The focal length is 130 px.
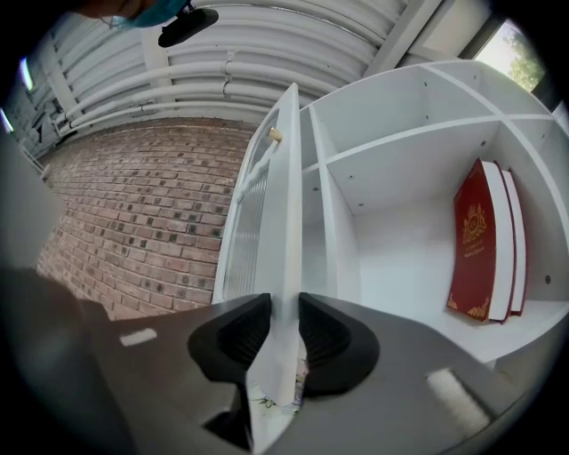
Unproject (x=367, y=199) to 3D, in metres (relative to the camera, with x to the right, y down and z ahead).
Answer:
(0.217, -0.074, 0.315)

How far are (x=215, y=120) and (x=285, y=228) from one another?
1309mm

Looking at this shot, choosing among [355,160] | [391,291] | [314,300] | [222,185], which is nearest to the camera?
[314,300]

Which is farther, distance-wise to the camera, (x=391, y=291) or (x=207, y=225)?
(x=207, y=225)

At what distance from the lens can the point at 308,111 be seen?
1.204ft

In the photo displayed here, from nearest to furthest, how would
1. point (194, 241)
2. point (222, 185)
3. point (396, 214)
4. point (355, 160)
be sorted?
point (355, 160) < point (396, 214) < point (194, 241) < point (222, 185)

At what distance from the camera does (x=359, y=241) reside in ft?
1.187

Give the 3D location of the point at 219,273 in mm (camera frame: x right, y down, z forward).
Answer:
(-160, 112, 303)

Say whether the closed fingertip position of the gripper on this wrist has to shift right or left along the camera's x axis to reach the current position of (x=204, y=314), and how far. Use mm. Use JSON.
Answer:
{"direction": "left", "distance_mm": 39}

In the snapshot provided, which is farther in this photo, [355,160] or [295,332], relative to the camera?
[355,160]

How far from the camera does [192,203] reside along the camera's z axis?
23.96 inches

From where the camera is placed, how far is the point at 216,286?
291 millimetres

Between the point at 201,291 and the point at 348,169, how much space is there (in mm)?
669

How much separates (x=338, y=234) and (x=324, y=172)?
0.362 feet

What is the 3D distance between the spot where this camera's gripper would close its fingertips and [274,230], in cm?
5.8

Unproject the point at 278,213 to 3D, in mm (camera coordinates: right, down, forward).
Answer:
(-6, -14, 137)

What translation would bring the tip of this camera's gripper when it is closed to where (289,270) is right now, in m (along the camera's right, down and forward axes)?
(0.011, -0.015, 0.008)

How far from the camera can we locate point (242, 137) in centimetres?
86.4

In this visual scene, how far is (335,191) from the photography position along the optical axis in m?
0.239

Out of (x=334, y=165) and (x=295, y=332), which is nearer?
(x=295, y=332)

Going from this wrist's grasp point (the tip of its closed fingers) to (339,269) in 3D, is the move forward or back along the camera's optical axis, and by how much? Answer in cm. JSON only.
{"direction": "forward", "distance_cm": 6.4}

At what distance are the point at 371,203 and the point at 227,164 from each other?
30.90 inches

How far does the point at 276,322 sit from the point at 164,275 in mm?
651

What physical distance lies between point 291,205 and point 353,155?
17.2 centimetres

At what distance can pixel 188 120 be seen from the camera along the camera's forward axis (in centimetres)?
81.9

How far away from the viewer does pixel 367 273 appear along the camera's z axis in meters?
0.324

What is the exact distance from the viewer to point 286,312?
0.342 ft
